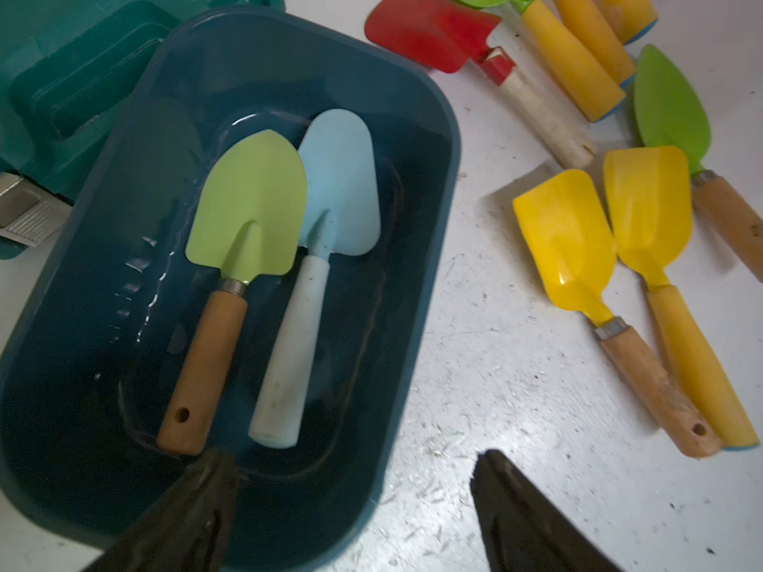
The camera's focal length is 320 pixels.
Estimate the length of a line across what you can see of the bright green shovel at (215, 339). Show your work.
Actual size: about 18.7 cm
Opposite edges: (183, 453), (274, 131)
Apparent size = sqrt((274 - 183)^2 + (453 - 131)^2) = 335 px
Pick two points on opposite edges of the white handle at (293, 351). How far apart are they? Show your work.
Actual size: about 2.3 cm
Opposite edges: (273, 347), (313, 355)
Apparent size = sqrt((313 - 273)^2 + (355 - 347)^2) = 41 px
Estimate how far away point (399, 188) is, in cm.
22.4
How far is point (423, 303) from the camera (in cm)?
15.3
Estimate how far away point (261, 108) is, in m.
0.223
